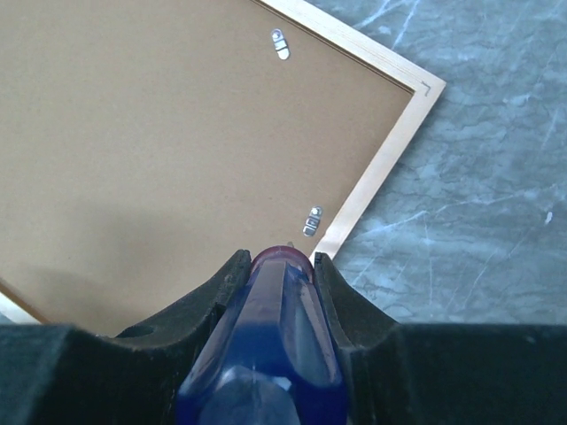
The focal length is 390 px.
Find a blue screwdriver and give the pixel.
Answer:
[274, 336]

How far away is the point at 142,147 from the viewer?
0.30 meters

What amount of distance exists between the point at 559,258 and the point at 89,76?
377 mm

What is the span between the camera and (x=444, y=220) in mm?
272

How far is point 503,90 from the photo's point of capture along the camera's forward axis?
10.21 inches

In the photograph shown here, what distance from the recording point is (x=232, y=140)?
0.948 feet

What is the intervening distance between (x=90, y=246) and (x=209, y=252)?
0.336 feet

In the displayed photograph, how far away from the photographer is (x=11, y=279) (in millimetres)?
335

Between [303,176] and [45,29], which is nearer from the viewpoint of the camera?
[303,176]

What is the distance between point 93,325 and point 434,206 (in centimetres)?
28.7

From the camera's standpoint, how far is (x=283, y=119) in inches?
11.06

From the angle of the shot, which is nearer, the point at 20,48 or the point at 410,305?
the point at 410,305

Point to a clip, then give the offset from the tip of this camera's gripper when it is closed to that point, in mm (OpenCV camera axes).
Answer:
(313, 221), offset (22, -11, 130)

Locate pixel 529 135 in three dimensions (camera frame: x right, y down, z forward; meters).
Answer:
(0.170, -0.054, 0.257)

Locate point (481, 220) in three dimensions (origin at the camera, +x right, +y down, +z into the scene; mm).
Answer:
(141, 5, 267)

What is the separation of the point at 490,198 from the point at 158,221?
0.813 feet

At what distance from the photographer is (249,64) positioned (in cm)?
28.4

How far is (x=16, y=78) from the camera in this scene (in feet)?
1.06
